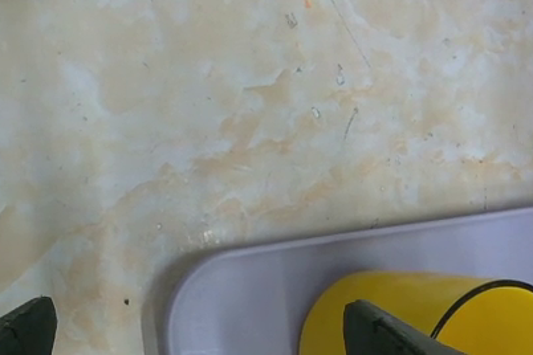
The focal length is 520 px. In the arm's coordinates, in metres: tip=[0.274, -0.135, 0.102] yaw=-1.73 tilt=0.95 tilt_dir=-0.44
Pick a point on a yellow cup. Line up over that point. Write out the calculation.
Yellow cup: at (503, 322)
Going straight down, the gripper lands at: (131, 295)
Error right in the picture ≈ 0.153 m
Error up in the picture ≈ -0.012 m
Picture right, in the arm's axes = (cos(yaw), sin(yaw)) = (cos(-1.73), sin(-1.73)) = (-0.159, -0.987)
Picture up, in the arm's axes = (-sin(yaw), cos(yaw)) = (0.987, -0.159)
Move = error right · picture right + error up · picture up = 0.153 · (-0.159, -0.987) + (-0.012) · (0.987, -0.159) = (-0.036, -0.149) m
New position = tip + move = (0.274, -0.135) + (-0.036, -0.149) = (0.238, -0.284) m
Distance to move = √((-0.036)² + (-0.149)²) = 0.153 m
Lined up to begin with (within 0.02 m)? 0.153 ≥ 0.02, so no
